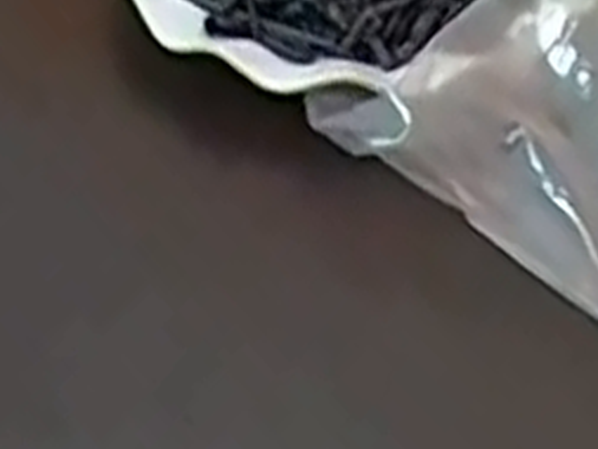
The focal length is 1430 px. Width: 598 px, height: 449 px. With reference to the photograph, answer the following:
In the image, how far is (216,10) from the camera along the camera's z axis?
55.8 cm

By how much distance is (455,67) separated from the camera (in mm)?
507

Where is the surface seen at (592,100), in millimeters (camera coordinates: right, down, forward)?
(101, -44, 527)

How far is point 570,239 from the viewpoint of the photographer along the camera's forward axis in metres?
0.475

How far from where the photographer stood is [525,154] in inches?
19.11

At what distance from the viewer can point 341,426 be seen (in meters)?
0.511

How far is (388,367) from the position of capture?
51.0 cm

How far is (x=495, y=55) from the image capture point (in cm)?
52.1

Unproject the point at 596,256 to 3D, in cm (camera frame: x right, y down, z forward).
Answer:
(9.1, 0.9, 47.3)

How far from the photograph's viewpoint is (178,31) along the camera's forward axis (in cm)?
53.9

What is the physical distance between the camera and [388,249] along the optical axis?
0.503 m
